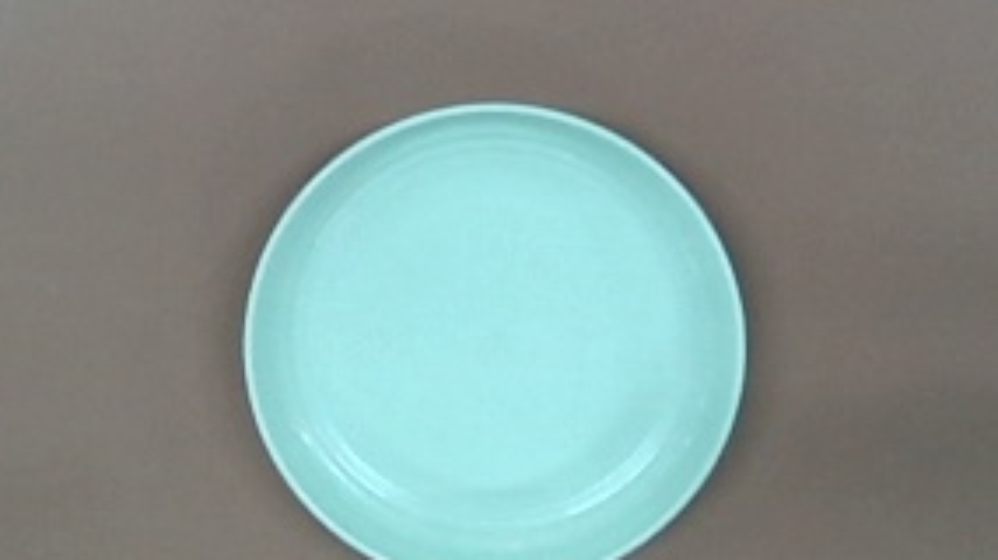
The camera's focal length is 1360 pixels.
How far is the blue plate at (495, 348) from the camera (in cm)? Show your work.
Real size ≈ 19.7 cm
Edges: (246, 346), (744, 346)
Apparent size = 744 − 246 = 498 px
Depth = focal length × real size / apparent size = 1360 × 19.7 / 498 = 53.8 cm
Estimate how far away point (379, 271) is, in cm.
55.1
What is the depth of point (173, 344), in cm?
56.5
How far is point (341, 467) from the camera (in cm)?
55.8
